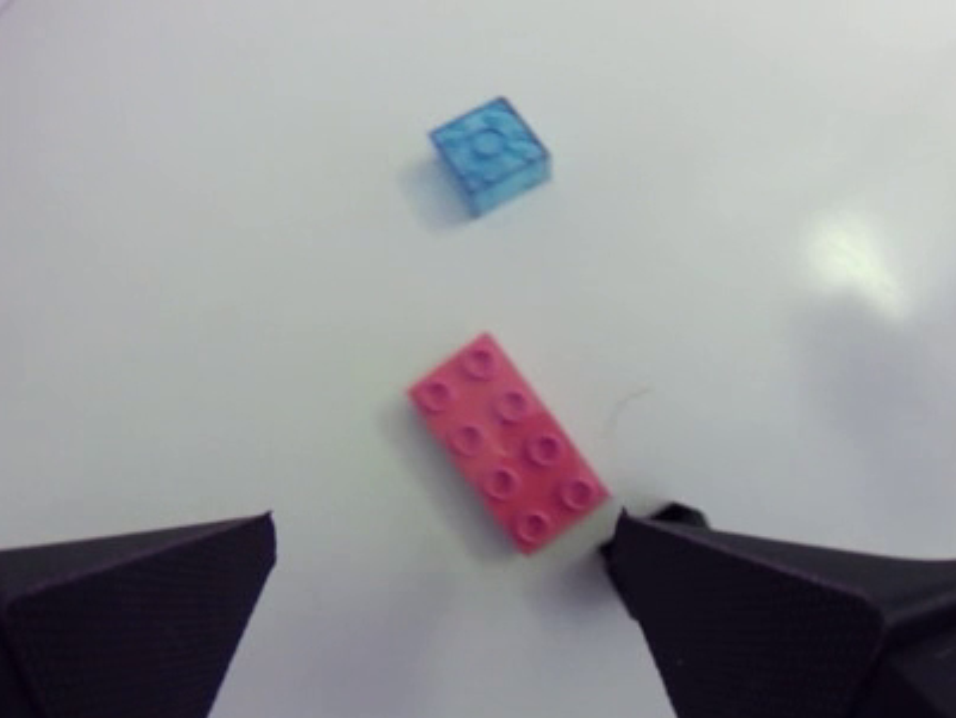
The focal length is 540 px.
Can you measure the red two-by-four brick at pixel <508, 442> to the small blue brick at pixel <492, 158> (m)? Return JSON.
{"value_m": 0.093}
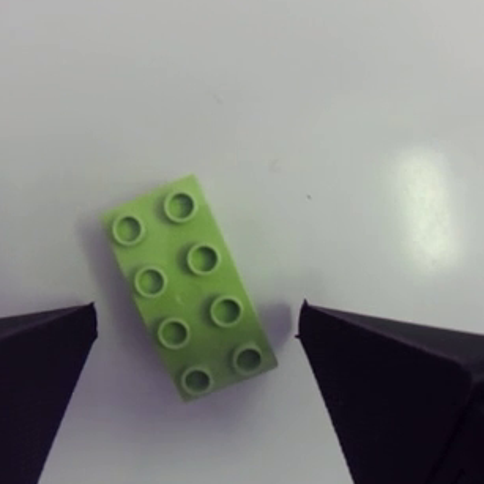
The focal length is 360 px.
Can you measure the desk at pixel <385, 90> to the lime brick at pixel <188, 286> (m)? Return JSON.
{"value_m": 0.105}
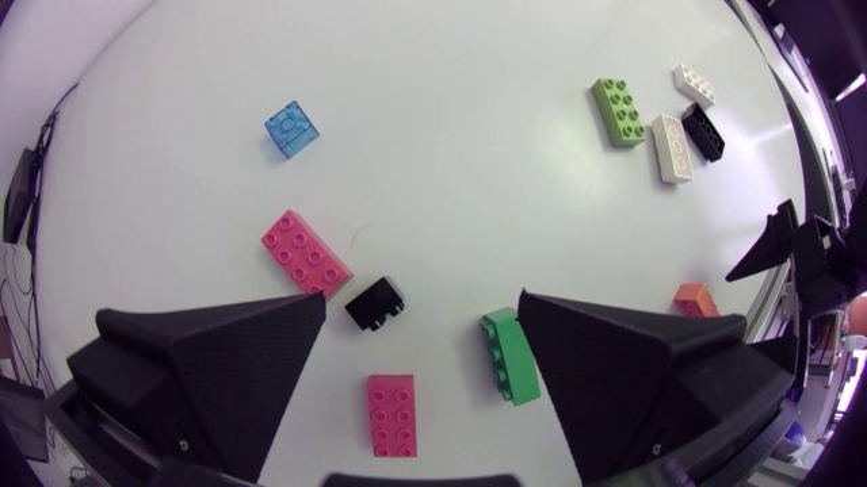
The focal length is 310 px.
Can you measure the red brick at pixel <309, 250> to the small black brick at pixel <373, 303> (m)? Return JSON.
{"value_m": 0.056}
